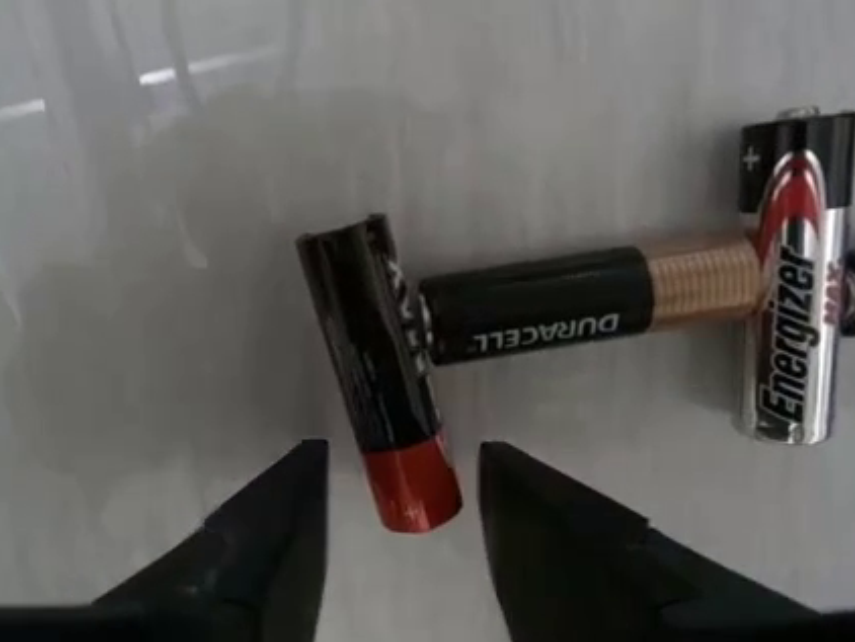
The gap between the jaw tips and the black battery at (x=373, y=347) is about 23 mm.
